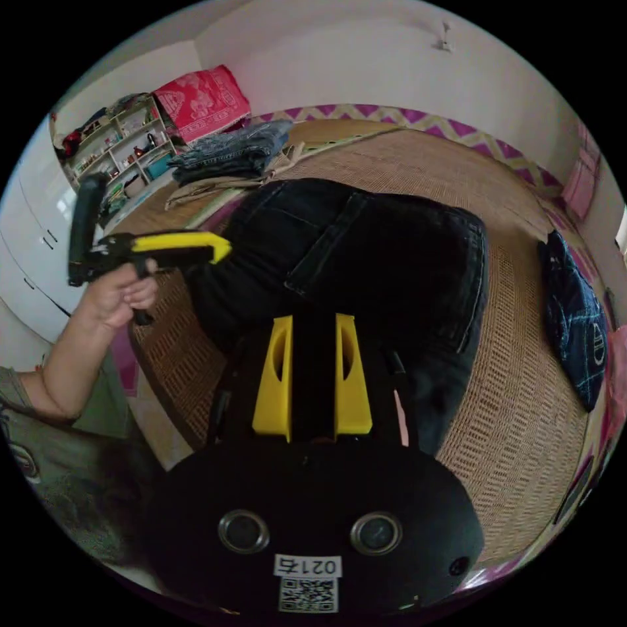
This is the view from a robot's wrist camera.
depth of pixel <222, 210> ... 36.9 cm
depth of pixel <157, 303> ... 25.5 cm
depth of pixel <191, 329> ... 22.1 cm
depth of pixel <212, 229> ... 32.8 cm
